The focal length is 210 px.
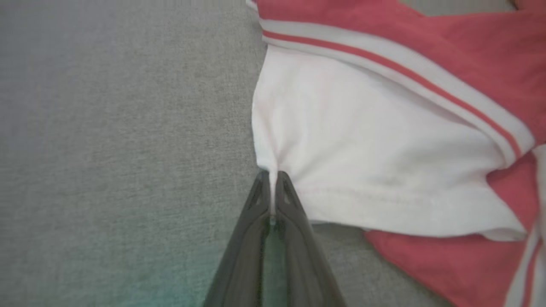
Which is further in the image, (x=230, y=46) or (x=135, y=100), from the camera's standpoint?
(x=230, y=46)

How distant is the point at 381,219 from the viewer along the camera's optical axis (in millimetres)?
92

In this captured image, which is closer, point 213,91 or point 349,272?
point 349,272

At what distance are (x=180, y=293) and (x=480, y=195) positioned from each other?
138mm

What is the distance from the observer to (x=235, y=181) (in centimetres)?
9.9

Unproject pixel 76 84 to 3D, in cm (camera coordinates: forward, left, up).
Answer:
(12.4, 12.2, 4.8)

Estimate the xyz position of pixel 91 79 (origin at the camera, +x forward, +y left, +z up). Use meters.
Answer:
(0.125, 0.113, 0.052)

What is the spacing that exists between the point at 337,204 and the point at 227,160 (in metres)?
0.056

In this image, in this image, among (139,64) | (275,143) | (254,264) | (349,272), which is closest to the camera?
(254,264)

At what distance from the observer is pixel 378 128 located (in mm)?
110

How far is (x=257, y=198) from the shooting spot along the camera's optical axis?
86mm

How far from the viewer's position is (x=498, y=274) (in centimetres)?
8.1

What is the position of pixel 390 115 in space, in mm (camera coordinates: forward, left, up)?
(113, -64, 26)

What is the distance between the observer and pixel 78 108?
11.5 cm

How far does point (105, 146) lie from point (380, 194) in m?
0.138

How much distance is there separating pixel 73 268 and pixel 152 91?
0.095m

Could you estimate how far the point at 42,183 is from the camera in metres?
0.095

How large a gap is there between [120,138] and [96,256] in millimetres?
57

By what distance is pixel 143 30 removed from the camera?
14.8cm

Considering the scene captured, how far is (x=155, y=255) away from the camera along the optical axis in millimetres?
85

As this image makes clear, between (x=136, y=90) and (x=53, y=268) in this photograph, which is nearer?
(x=53, y=268)

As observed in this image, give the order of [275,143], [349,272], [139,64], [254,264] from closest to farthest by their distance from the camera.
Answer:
[254,264]
[349,272]
[275,143]
[139,64]

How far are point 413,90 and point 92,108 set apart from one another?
0.595 feet
